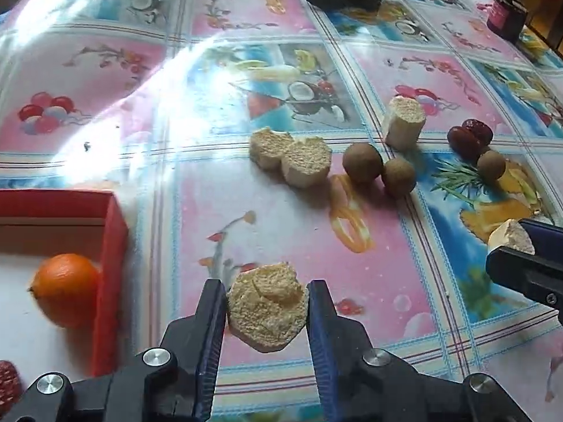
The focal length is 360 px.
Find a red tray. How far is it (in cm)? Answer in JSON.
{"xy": [110, 251], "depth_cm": 15.1}
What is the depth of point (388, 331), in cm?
16.1
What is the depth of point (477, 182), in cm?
22.1
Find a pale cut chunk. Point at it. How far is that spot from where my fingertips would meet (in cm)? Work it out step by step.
Where the fingertips would meet: pixel (262, 300), depth ≈ 13.1 cm
Pale cut chunk: pixel (266, 306), depth ≈ 11.2 cm
Ahead = object depth - fingertip depth = 11.2 - 13.1 = -1.9 cm
Right of the fingertips ≈ 0.1 cm
Down from the fingertips ≈ -0.3 cm
Distance = √(ahead² + right² + down²) = √((-1.9)² + 0.1² + (-0.3)²) = 1.9 cm
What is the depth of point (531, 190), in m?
0.222
